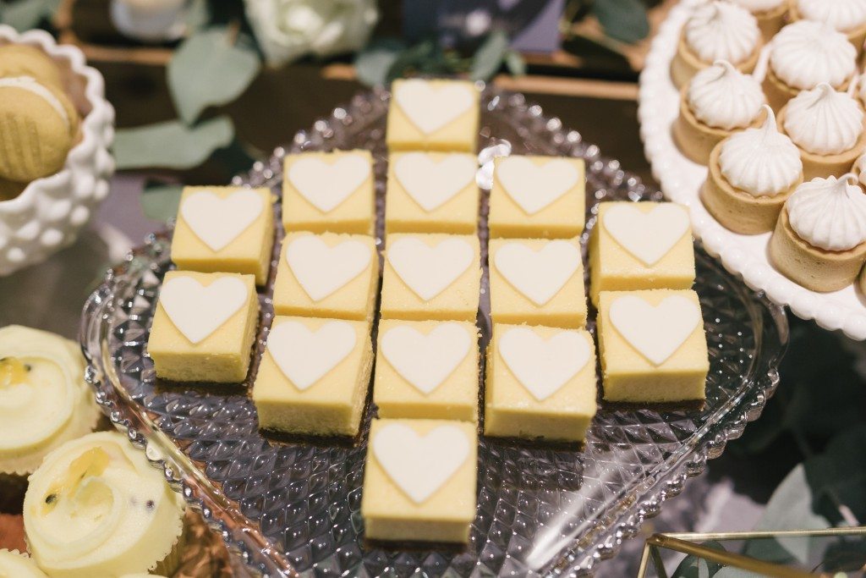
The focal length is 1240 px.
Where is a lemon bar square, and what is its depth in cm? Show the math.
Position in the image: (420, 481)
Edge pixels: (407, 541), (433, 420)
Apparent size = √((433 - 407)² + (541 - 420)²) = 124 px
Actual size ≈ 4.7 cm
Depth = focal length · actual size / apparent size = 1240 · 4.7 / 124 = 47.0 cm
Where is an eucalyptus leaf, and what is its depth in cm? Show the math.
Position in the image: (171, 144)
Edge pixels: (114, 152), (233, 134)
Apparent size = √((233 - 114)² + (152 - 134)²) = 120 px
Actual size ≈ 5.9 cm
Depth = focal length · actual size / apparent size = 1240 · 5.9 / 120 = 61.0 cm
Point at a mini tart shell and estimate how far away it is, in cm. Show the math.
Position in the image: (741, 202)
Edge pixels: (704, 183), (777, 220)
Apparent size = √((777 - 704)² + (220 - 183)²) = 82 px
Actual size ≈ 3.3 cm
Depth = focal length · actual size / apparent size = 1240 · 3.3 / 82 = 49.9 cm
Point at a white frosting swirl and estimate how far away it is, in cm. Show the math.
Position in the image: (760, 159)
Edge pixels: (720, 152), (802, 167)
Apparent size = √((802 - 720)² + (167 - 152)²) = 83 px
Actual size ≈ 3.3 cm
Depth = focal length · actual size / apparent size = 1240 · 3.3 / 83 = 49.3 cm
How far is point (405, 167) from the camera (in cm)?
54.6
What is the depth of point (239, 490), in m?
0.48
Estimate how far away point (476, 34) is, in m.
0.61
